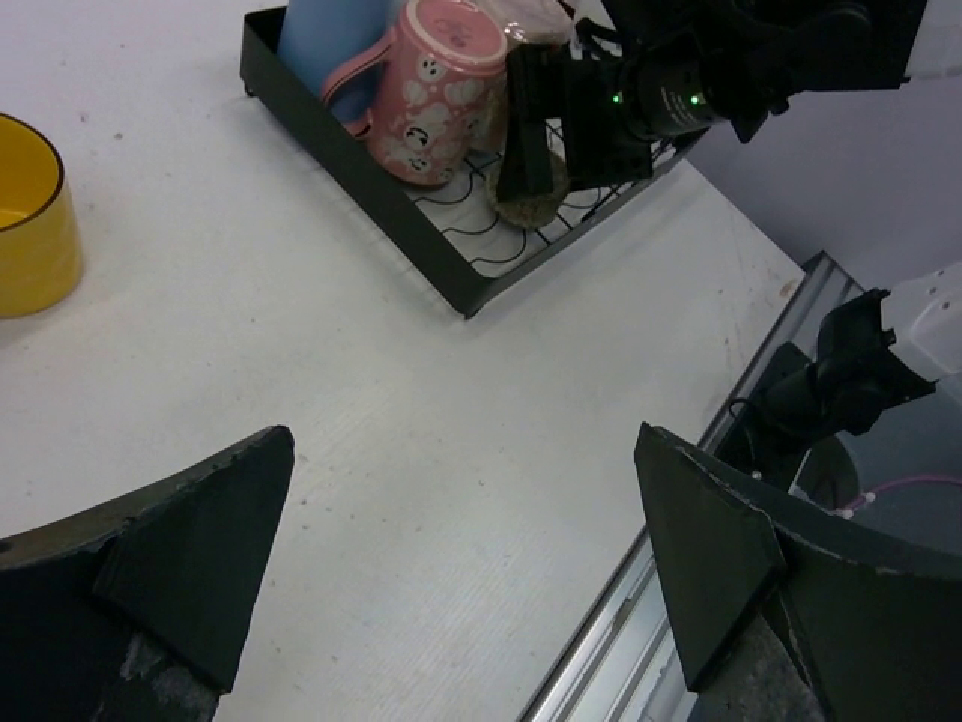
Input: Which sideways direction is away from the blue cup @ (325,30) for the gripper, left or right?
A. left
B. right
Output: B. right
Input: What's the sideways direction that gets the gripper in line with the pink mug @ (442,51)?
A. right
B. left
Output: B. left
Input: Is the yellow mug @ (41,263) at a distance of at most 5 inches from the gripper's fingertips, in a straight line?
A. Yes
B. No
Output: B. No
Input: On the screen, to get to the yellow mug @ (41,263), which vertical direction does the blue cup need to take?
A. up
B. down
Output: B. down
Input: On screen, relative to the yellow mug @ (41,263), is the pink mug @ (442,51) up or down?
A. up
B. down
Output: A. up
